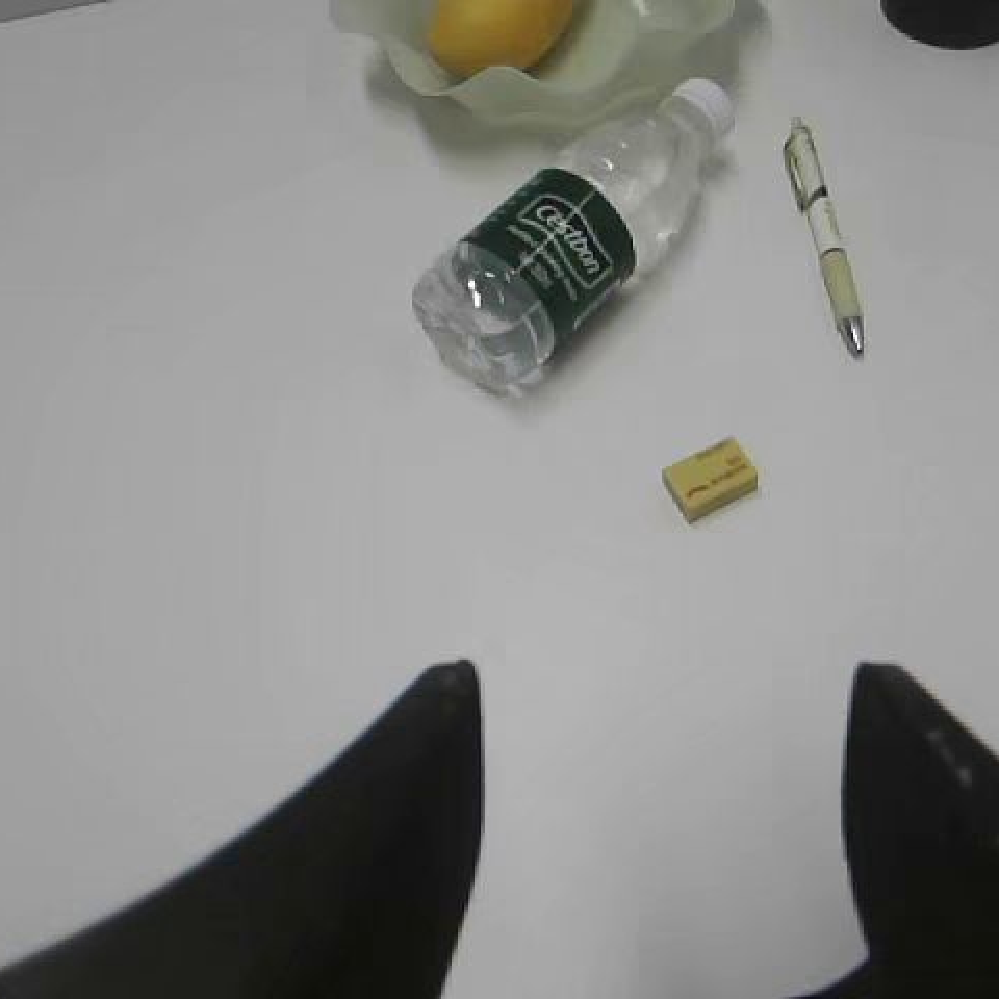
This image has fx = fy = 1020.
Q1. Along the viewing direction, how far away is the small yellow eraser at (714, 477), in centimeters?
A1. 39.2 centimeters

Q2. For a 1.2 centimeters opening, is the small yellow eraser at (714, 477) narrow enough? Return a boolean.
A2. false

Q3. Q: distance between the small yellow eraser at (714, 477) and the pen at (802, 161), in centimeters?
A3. 18.3 centimeters

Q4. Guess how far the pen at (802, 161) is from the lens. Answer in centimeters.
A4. 48.7 centimeters

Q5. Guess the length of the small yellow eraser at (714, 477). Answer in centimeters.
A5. 3.3 centimeters

